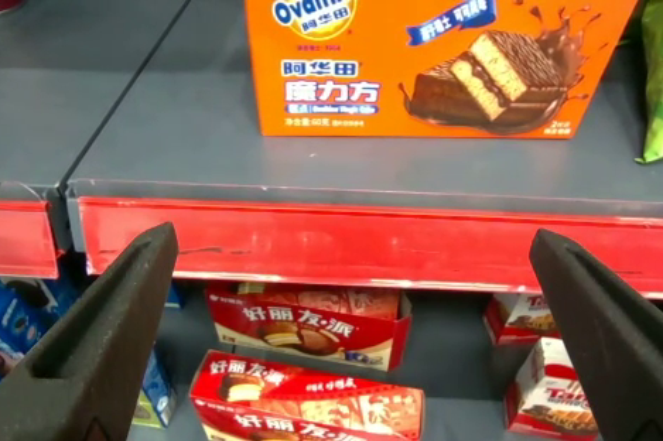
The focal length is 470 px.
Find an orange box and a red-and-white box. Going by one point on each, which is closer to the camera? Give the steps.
Orange box: at (378, 68), depth ≈ 23.6 cm
Red-and-white box: at (337, 421), depth ≈ 47.5 cm
Depths: 23.6 < 47.5
Closer to the camera: orange box
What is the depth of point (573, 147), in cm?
26.0
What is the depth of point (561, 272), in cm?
10.8
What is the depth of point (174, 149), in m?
0.259
